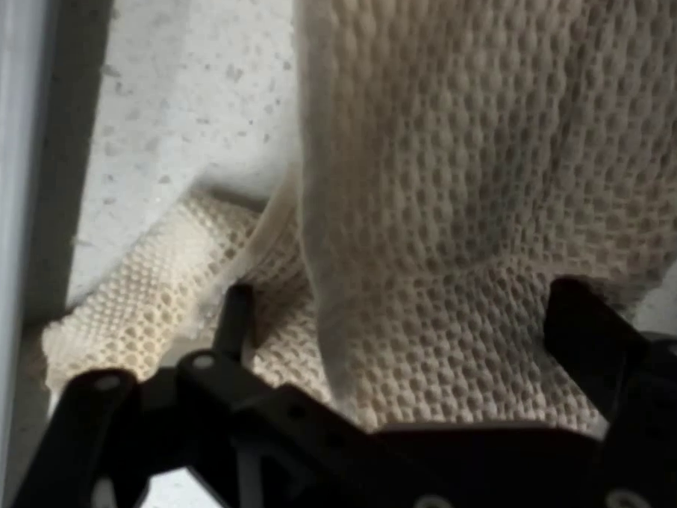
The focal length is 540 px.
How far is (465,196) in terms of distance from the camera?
0.447 ft

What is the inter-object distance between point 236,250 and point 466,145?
0.065m

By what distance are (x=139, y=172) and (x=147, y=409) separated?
66 millimetres

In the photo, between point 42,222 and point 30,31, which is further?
point 42,222

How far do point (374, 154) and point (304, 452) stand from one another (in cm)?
7.2

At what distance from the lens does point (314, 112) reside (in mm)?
120

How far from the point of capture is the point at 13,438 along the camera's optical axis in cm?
18.3

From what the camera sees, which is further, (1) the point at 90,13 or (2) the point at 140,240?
(2) the point at 140,240

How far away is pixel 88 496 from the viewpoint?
0.251ft

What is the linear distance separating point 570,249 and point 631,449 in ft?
0.254

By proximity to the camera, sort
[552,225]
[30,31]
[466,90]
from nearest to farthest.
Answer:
[30,31], [466,90], [552,225]

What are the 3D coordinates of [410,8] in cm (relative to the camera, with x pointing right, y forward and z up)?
(1.5, 11.7, 5.3)

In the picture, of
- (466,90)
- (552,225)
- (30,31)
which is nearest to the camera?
(30,31)

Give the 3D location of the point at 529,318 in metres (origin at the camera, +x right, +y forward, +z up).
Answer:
(0.051, 0.152, -0.017)

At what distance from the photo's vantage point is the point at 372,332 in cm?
14.0

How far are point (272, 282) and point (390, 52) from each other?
0.219 feet

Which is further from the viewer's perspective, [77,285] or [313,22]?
[77,285]

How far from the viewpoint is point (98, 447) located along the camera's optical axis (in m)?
0.086

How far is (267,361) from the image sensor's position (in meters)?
0.151

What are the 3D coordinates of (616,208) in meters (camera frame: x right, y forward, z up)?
(0.072, 0.147, 0.012)

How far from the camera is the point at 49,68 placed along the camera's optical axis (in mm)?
113

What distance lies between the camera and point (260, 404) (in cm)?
9.2

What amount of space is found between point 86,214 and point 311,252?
6.6 centimetres
